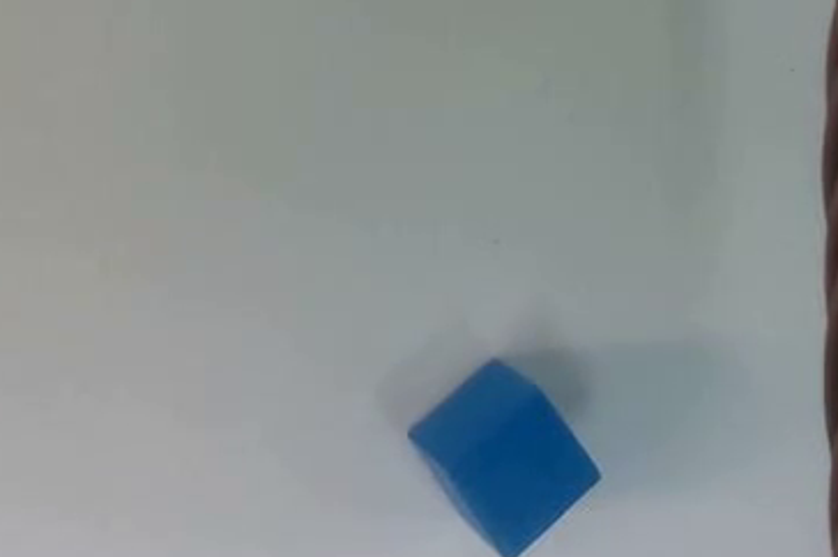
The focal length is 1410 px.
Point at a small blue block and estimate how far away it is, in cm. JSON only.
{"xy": [503, 452], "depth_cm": 32.8}
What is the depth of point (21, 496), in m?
0.31
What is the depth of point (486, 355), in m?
0.35
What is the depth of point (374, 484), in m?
0.34
